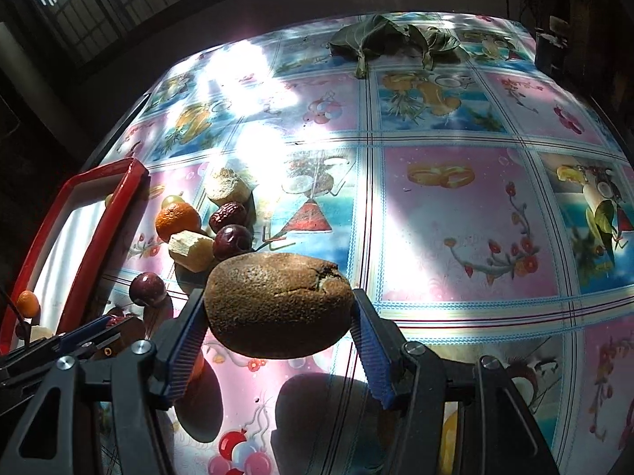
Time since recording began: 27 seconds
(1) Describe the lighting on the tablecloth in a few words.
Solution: Bright, patchy sunlight with strong glare
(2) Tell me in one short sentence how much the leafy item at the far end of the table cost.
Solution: I can't tell its price from the photo.
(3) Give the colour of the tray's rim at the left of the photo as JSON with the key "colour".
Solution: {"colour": "red"}
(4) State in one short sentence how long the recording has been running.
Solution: The recording has been running for 27 seconds.
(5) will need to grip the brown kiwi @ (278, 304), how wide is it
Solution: 0.06 m
